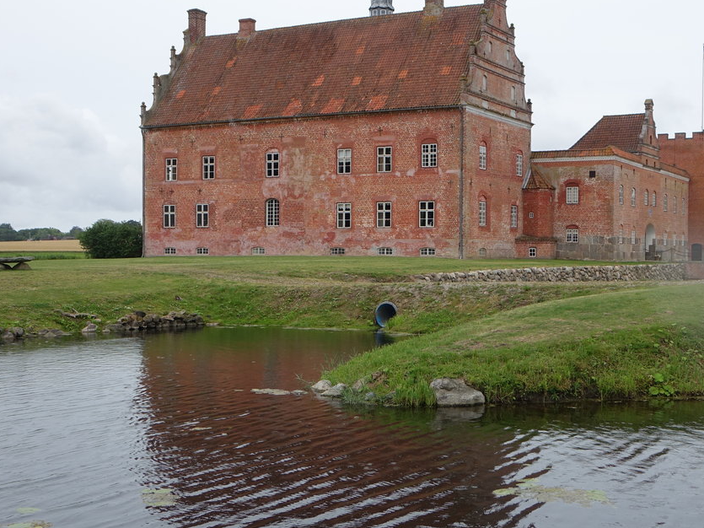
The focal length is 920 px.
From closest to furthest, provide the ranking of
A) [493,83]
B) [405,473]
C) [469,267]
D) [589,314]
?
1. [405,473]
2. [589,314]
3. [469,267]
4. [493,83]

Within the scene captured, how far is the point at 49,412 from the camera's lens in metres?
15.1

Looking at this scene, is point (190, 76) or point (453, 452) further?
point (190, 76)

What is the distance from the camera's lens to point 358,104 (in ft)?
163

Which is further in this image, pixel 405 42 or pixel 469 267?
pixel 405 42

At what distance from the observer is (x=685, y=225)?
6607 cm

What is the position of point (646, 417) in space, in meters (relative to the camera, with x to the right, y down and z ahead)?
(4.62, 2.40, 14.36)

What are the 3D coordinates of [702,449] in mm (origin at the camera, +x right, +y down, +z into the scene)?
(4695, 2478, 12224)

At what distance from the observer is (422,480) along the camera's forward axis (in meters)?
10.9

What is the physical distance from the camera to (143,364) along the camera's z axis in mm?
20696

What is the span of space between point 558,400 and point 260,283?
18.8 metres

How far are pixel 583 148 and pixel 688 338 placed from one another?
39.6 meters

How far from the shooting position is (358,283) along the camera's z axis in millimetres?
31998

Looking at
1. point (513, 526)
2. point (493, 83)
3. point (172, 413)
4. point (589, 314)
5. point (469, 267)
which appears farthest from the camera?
point (493, 83)

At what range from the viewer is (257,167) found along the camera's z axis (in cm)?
5345

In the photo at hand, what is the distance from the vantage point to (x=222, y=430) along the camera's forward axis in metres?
13.7

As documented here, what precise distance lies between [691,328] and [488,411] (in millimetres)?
5631

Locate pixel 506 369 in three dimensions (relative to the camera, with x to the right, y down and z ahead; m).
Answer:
(2.67, 1.82, 15.91)

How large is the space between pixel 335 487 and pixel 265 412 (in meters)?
4.52

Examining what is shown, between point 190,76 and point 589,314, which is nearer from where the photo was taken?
point 589,314

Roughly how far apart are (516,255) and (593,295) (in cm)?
2834

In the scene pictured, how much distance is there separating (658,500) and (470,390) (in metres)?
5.65

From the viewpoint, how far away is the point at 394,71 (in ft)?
163
